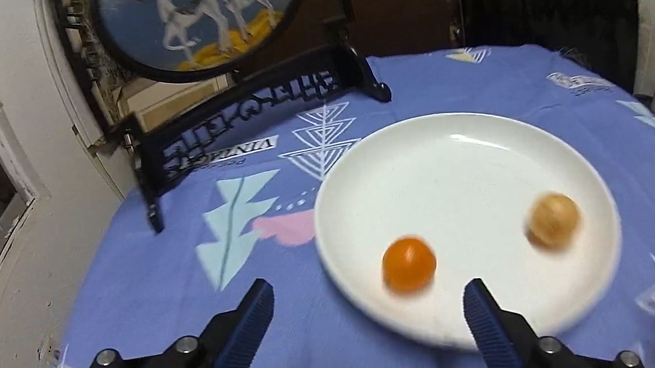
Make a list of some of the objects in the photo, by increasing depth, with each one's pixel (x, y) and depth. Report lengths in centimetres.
- orange fruit: [408, 264]; 19.6 cm
- light brown round fruit: [553, 221]; 20.3 cm
- white round plate: [468, 185]; 27.9 cm

